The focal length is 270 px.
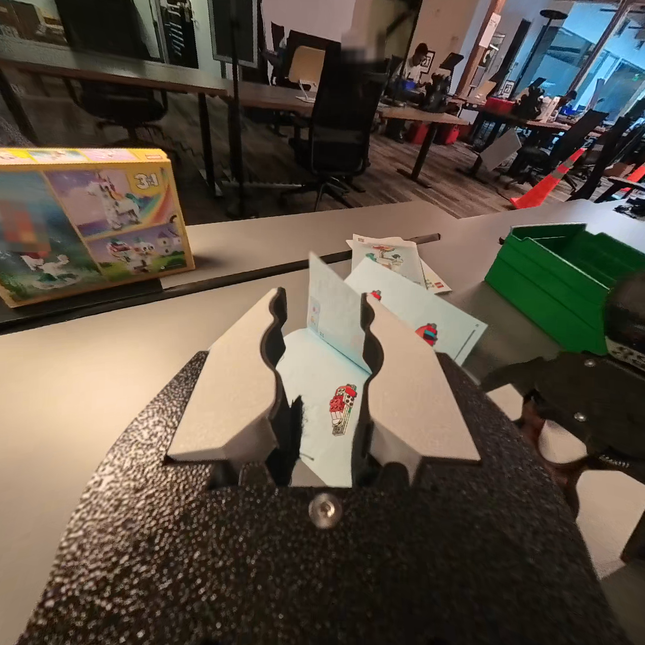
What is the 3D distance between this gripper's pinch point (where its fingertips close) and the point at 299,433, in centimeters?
15.7

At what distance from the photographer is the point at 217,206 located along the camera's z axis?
2115 mm

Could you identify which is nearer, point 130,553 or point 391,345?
point 130,553

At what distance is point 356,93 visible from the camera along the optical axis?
1.690 metres

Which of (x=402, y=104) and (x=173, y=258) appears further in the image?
(x=402, y=104)

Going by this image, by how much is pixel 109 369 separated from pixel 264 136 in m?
4.269

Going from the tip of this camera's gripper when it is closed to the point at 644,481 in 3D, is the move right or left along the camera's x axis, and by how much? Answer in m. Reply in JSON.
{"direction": "right", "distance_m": 0.172}

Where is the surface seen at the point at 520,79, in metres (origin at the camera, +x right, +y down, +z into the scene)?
(3.456, -4.248, 4.730)

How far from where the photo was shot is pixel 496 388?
203 millimetres

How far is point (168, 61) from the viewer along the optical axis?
15.585 feet

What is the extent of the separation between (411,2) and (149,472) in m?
7.783

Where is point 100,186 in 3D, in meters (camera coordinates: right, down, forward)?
(-0.222, -0.136, 0.271)

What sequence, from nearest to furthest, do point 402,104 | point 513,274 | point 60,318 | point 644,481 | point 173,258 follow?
point 644,481, point 60,318, point 173,258, point 513,274, point 402,104

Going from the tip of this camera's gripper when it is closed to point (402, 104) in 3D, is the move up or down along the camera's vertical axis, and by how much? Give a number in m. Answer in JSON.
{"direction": "up", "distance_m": 2.203}

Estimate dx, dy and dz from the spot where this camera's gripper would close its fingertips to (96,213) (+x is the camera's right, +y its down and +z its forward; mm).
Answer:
(-236, -99, 131)

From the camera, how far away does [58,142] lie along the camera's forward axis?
2384 millimetres

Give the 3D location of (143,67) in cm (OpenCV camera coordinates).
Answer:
(-110.6, -157.2, 167.0)

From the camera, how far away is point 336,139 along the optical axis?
1879mm

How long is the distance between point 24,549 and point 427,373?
0.275 meters

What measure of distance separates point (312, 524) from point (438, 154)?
585.1cm

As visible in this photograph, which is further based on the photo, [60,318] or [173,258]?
[173,258]

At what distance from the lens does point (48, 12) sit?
328.9 cm

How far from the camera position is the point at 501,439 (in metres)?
0.066

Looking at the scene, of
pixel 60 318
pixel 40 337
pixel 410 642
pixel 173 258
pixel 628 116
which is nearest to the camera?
pixel 410 642

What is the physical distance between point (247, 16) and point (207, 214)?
1085mm

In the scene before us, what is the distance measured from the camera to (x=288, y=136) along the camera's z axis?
379.5cm

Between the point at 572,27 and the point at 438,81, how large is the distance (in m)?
4.202
